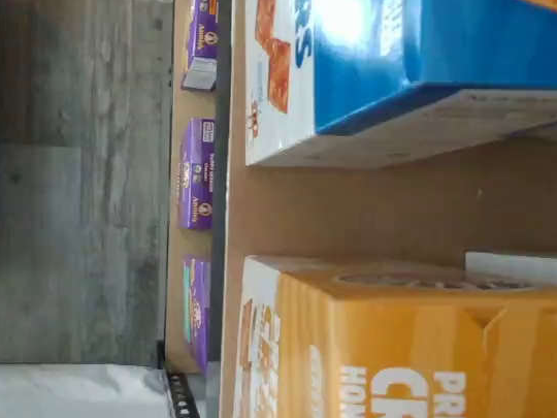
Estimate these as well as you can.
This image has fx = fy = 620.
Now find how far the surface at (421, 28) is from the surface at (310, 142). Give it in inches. Roughly 3.9 inches in a straight line.
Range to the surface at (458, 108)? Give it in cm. Estimated at 14.8 centimeters.
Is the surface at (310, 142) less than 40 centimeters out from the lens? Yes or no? yes
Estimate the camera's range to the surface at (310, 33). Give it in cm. It's about 20.3 centimeters away.
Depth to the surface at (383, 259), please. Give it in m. I'd say 0.316 meters.
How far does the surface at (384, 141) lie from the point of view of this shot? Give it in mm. It's about 216 millimeters away.
